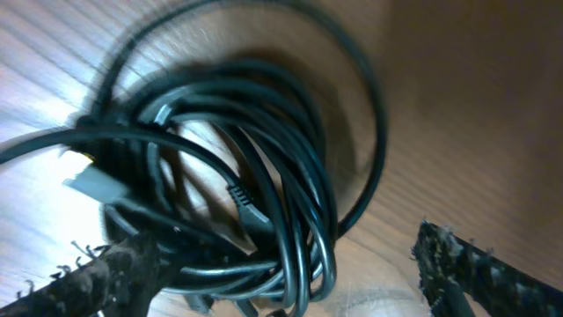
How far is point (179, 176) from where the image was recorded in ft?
0.49

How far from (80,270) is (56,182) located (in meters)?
0.10

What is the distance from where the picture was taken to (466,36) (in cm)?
14.1

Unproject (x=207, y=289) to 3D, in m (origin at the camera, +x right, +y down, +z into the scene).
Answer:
(-0.036, 0.066, 0.143)

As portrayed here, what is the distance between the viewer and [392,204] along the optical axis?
0.17 m

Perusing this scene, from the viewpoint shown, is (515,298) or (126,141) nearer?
(515,298)

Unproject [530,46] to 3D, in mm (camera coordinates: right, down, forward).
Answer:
(130, -57, 146)

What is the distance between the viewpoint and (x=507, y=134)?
0.16 meters

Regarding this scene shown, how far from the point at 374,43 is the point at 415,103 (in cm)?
4.0

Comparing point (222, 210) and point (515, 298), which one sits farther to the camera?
point (222, 210)

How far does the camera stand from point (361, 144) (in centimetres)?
15.5

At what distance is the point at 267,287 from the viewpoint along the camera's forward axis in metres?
0.14

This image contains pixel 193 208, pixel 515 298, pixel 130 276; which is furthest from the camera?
pixel 193 208

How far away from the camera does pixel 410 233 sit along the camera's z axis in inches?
7.17

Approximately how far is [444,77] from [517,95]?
0.153 feet

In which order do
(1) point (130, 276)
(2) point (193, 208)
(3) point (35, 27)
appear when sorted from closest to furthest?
(1) point (130, 276) → (3) point (35, 27) → (2) point (193, 208)

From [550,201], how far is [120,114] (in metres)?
0.26

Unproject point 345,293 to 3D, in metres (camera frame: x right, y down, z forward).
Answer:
(0.046, 0.094, 0.195)

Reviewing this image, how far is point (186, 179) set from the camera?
0.15m

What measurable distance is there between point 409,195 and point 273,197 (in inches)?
3.51

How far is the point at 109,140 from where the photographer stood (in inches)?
5.30

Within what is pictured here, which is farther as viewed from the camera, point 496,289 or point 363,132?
point 363,132

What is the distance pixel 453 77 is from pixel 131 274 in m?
0.17
